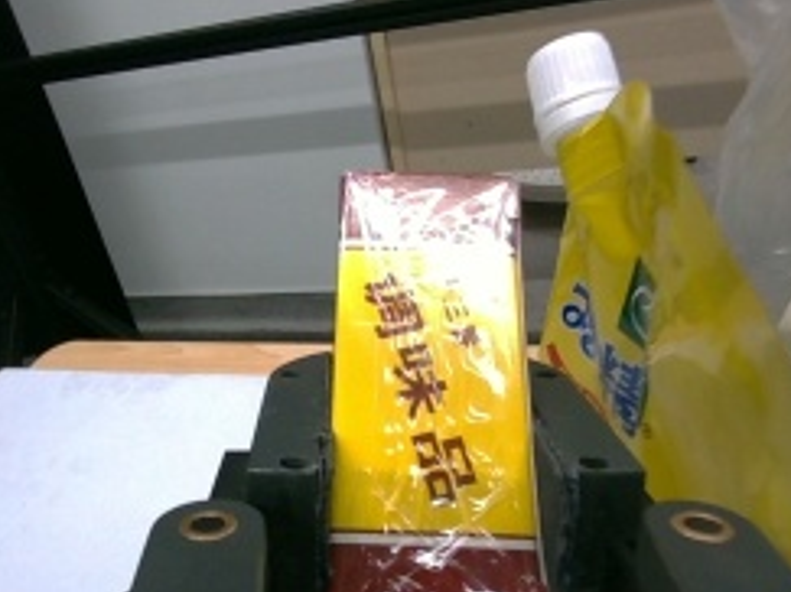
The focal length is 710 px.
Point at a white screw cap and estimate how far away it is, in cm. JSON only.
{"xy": [574, 76], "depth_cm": 19.2}
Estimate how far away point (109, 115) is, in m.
1.48
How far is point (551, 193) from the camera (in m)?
1.81
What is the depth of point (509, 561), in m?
0.08
